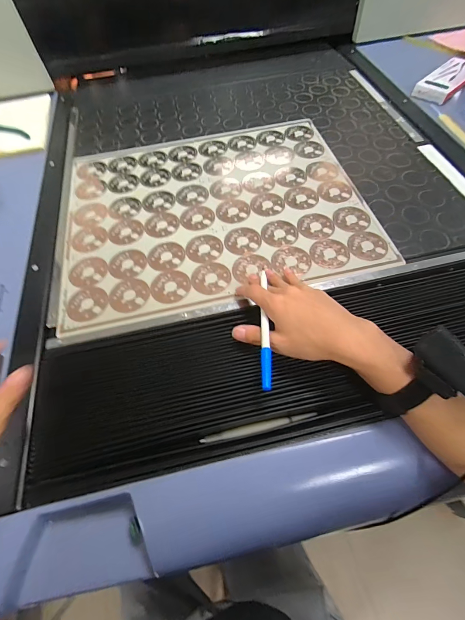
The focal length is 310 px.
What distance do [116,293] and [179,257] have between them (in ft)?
0.35

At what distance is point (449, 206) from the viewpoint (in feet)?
1.63

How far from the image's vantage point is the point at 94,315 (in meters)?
0.43

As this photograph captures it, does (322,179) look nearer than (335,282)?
No

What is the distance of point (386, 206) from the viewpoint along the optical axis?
50.3 centimetres

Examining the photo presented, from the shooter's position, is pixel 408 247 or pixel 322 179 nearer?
pixel 408 247

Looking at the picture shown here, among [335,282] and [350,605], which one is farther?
[350,605]

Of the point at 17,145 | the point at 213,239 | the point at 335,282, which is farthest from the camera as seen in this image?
the point at 17,145

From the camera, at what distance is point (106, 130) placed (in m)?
0.67

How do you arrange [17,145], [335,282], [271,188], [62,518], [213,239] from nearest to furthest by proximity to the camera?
[62,518] < [335,282] < [213,239] < [271,188] < [17,145]

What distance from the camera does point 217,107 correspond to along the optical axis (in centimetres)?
70.0

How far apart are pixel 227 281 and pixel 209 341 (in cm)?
9.7

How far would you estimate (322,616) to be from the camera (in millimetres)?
408

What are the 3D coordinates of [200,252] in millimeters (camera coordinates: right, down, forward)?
(-50, -90, 479)

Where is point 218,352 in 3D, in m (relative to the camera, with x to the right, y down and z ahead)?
(-0.018, 0.055, 0.395)

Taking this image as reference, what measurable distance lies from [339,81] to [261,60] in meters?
0.24

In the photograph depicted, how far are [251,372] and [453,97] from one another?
782 mm

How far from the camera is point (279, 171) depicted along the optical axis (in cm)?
56.0

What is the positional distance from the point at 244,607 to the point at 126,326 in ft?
1.33

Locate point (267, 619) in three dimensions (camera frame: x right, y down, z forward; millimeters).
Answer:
(46, 403, 402)

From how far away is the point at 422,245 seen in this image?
1.524 feet

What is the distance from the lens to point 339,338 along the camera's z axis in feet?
1.02

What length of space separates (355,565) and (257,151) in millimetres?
1316
